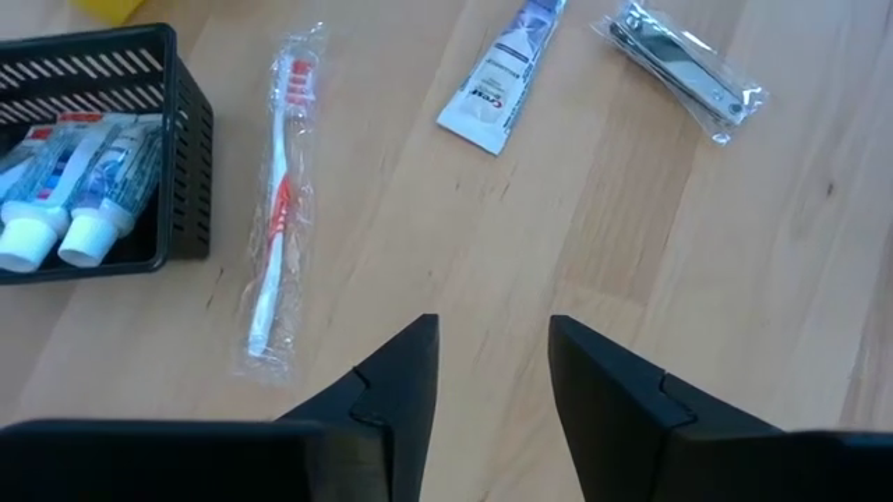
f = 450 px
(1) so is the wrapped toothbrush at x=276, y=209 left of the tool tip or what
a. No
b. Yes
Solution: b
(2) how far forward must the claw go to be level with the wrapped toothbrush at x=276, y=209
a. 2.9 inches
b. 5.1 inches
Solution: b
